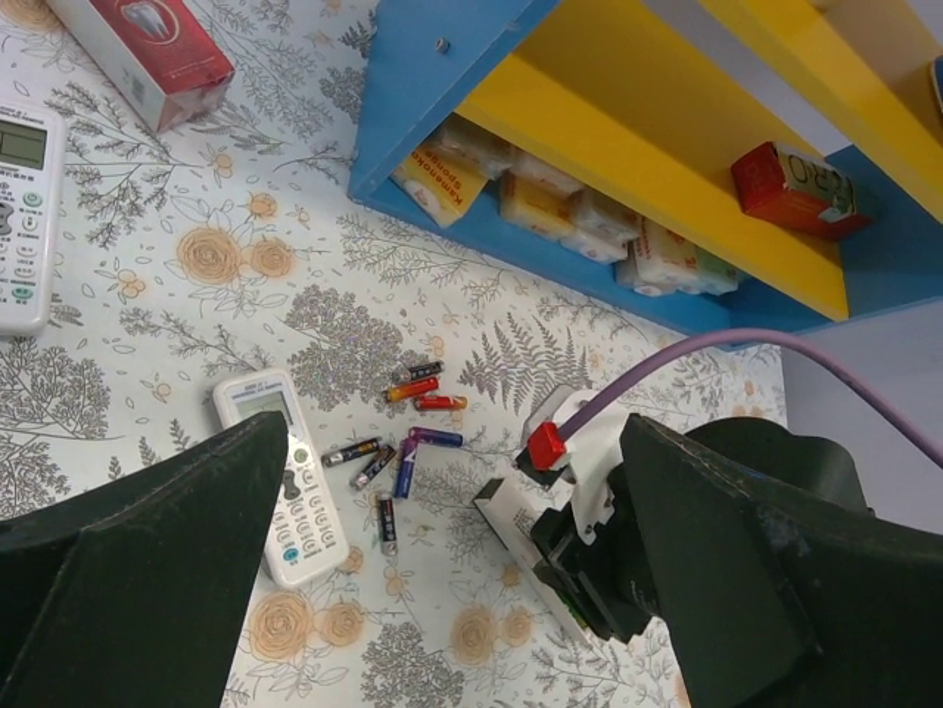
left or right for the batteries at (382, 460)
left
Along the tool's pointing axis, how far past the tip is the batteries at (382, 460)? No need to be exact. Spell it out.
five inches
